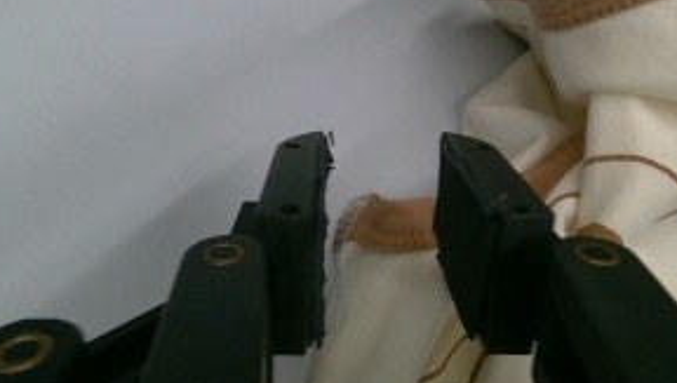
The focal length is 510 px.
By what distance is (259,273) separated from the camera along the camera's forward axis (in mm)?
70

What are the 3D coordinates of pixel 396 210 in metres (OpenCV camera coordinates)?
(0.016, 0.005, 0.138)

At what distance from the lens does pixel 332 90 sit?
15.1 centimetres

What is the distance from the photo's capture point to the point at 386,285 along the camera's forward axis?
0.121 metres

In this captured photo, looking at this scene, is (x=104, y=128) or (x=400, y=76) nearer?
(x=104, y=128)

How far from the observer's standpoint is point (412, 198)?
145 millimetres

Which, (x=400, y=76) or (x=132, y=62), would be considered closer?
(x=132, y=62)

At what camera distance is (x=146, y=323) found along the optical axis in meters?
0.074

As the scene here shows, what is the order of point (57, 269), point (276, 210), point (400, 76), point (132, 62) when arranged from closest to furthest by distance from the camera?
point (276, 210)
point (57, 269)
point (132, 62)
point (400, 76)

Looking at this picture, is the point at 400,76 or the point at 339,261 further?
the point at 400,76

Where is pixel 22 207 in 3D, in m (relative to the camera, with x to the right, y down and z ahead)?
(-0.073, 0.004, 0.118)

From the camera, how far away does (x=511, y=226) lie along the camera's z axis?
73 mm

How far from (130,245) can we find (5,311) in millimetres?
28

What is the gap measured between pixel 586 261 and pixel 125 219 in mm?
101

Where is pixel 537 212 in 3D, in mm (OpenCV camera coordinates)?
(29, 3, 74)

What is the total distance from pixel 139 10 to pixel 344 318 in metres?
0.102

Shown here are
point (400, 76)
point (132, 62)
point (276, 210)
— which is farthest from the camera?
point (400, 76)

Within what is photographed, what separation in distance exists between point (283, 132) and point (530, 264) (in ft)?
0.276

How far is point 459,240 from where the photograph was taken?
0.282 ft

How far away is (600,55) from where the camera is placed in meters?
0.102

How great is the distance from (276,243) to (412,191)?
75mm

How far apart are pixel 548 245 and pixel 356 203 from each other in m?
0.070

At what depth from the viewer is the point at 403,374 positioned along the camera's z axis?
125 mm
